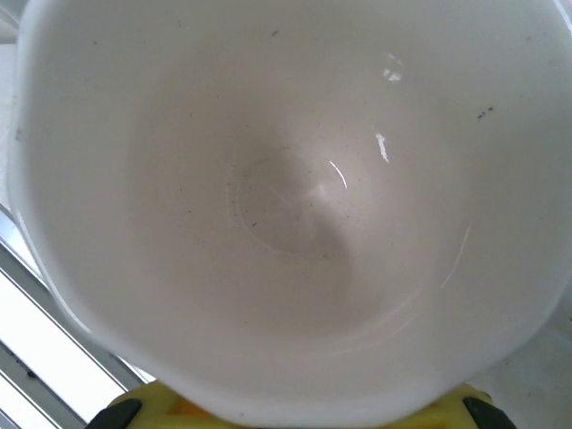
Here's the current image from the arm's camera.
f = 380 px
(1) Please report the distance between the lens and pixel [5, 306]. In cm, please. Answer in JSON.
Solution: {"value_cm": 15.8}
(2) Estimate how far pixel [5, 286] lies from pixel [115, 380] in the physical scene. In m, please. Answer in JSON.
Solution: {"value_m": 0.061}
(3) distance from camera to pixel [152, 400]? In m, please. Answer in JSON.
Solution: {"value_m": 0.064}
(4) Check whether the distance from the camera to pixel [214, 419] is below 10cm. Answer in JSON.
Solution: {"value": true}
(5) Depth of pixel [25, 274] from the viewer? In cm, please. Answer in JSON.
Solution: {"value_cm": 15.8}
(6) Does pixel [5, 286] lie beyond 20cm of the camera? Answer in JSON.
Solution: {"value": false}
